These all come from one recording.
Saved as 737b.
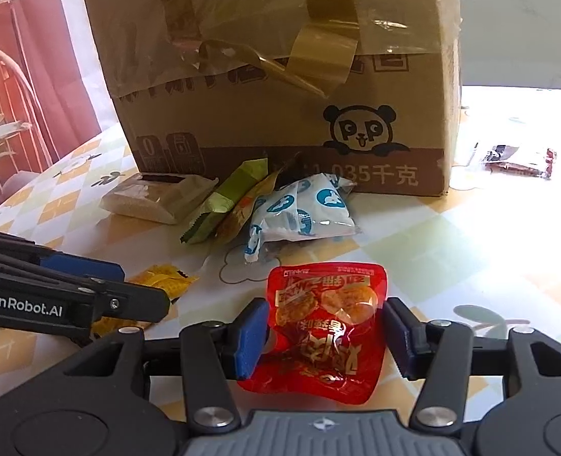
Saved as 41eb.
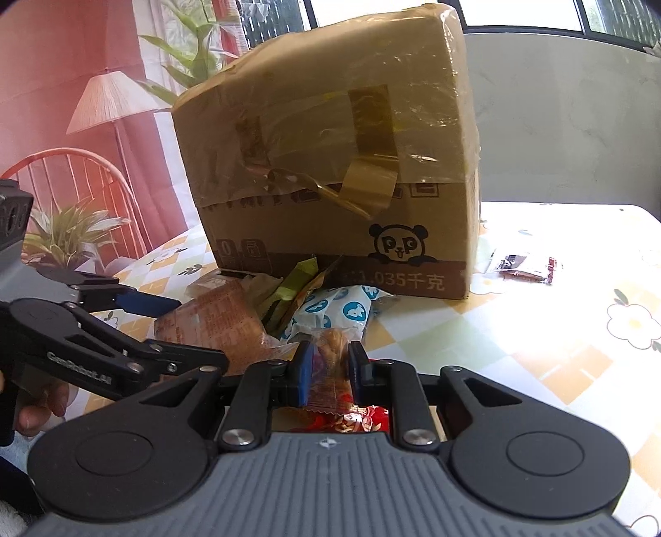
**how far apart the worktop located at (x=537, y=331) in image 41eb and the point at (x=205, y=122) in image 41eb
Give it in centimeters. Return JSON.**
{"estimate_cm": 33.4}

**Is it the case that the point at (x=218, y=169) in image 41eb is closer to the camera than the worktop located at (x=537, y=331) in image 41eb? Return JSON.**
{"estimate": false}

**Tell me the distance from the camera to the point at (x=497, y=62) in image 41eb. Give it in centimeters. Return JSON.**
{"estimate_cm": 98.5}

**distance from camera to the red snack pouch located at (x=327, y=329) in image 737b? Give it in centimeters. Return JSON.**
{"estimate_cm": 12.8}

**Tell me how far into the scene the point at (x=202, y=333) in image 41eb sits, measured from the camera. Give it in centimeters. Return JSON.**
{"estimate_cm": 19.8}

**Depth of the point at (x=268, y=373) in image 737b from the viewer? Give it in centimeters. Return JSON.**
{"estimate_cm": 12.9}

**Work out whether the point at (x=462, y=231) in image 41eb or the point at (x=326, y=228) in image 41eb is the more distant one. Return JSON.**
{"estimate": "point at (x=326, y=228) in image 41eb"}

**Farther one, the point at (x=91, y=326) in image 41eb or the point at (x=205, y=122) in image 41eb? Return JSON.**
{"estimate": "point at (x=205, y=122) in image 41eb"}

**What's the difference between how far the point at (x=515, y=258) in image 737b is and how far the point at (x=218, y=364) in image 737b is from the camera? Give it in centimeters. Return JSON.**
{"estimate_cm": 9.5}

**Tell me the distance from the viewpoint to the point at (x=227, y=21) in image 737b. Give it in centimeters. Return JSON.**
{"estimate_cm": 21.9}

